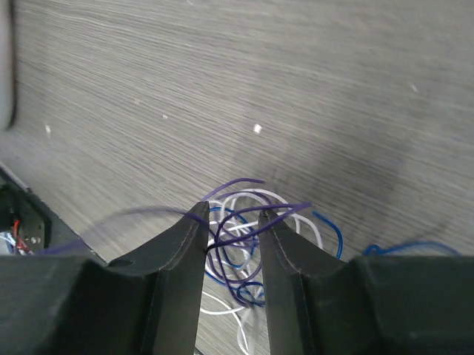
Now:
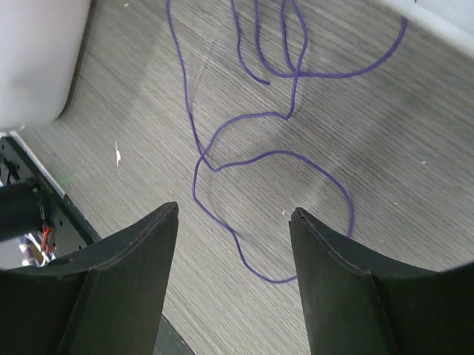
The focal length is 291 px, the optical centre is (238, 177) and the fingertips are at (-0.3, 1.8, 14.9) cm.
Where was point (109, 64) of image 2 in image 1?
[29, 60]
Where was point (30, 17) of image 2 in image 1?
out of view
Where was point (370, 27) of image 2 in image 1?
out of view
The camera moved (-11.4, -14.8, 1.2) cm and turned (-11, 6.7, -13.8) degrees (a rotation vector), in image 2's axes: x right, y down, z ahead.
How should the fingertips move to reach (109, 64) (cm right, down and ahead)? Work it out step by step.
Match in image 1: (29, 60)
Lens distortion: small
With the camera's turn undone = (29, 60) rotated by (11, -6.7, 13.8) degrees = (-9, -93)
Parallax in y = -93 - 64 = -157 px
Pixels from centre = -93 - 177 = -270 px
Depth = (focal length × move down - pixels from centre × move ahead) / parallax = (291 × (-14.8) - (-270) × 1.2) / (-157) = (-4306.8 - (-324)) / (-157) = -3982.8 / (-157) = 25.4 cm
Right of the camera = (x - centre x) × depth / focal length = (109 - 238) × 25.4 / 291 = -11.3 cm
Down from the camera = (y - centre y) × depth / focal length = (64 - 177) × 25.4 / 291 = -9.9 cm
From the fingertips = (right, down, depth) - fingertips = (-11.3, -9.9, 25.4) - (-0.3, 1.8, 14.9) = (-11.0, -11.7, 10.5) cm
If I closed now, would that point be between the fingertips? no
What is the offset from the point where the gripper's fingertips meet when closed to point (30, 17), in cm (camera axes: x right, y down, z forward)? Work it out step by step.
Match in image 1: out of view, so can't triangulate
Estimated depth ≈ 20.7 cm
Right of the camera ≈ -14.9 cm
Down from the camera ≈ -11.5 cm
From the fingertips = (right, down, depth) - fingertips = (-14.9, -11.5, 20.7) - (-0.3, 1.8, 14.9) = (-14.6, -13.3, 5.8) cm
If I closed now, would that point be between the fingertips? no
